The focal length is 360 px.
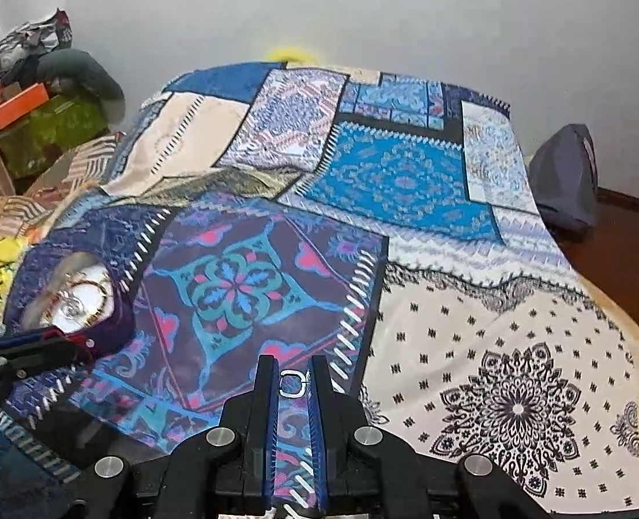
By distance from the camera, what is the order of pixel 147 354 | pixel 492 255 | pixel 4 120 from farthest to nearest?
pixel 4 120, pixel 492 255, pixel 147 354

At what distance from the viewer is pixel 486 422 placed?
0.173m

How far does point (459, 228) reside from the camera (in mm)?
419

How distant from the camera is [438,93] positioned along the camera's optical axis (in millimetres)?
624

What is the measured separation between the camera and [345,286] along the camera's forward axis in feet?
0.862

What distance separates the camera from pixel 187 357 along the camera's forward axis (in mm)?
239

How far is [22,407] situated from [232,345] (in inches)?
7.35

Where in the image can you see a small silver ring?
(293,383)

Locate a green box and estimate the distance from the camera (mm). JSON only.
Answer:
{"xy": [48, 124], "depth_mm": 1156}

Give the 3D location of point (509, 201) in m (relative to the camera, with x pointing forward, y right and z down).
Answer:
(0.477, 0.286, -0.089)

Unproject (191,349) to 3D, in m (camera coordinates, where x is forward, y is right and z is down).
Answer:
(0.242, -0.093, 0.065)

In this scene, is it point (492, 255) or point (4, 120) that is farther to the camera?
point (4, 120)

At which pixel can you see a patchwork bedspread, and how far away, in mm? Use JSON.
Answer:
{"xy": [412, 186], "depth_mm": 498}

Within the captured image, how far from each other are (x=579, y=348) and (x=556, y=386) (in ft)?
0.137

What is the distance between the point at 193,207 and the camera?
1.108 feet

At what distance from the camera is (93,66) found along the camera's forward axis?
1.215 meters

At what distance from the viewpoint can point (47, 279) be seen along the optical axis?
0.909ft

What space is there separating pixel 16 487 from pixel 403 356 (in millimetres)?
296

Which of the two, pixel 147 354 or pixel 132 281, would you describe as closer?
pixel 147 354

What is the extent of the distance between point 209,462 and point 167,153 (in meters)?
0.606
